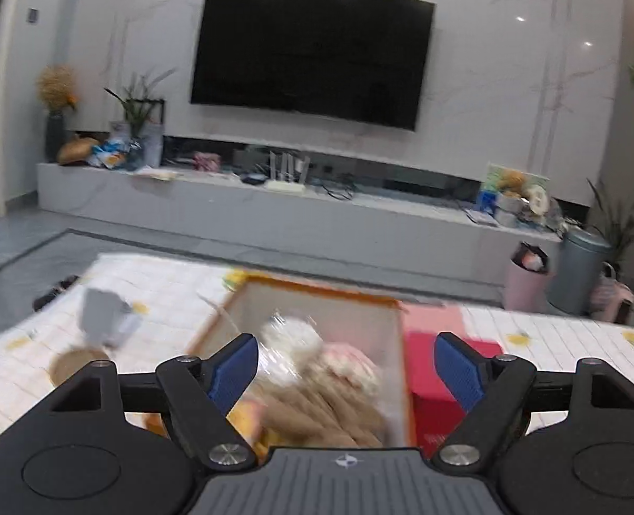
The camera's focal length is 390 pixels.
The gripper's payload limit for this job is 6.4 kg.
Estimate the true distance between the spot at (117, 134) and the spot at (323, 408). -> 2.24 metres
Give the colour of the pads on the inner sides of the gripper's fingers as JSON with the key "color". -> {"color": "blue"}
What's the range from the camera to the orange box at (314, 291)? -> 0.53 metres
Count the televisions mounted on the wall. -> There is one television mounted on the wall.
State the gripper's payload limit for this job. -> The gripper's payload limit for this job is 6.4 kg.
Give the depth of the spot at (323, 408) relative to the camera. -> 0.35 metres
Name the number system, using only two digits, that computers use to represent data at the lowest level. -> Binary
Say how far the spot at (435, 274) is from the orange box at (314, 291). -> 1.51 metres
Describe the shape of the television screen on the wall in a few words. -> A flat, wide rectangle
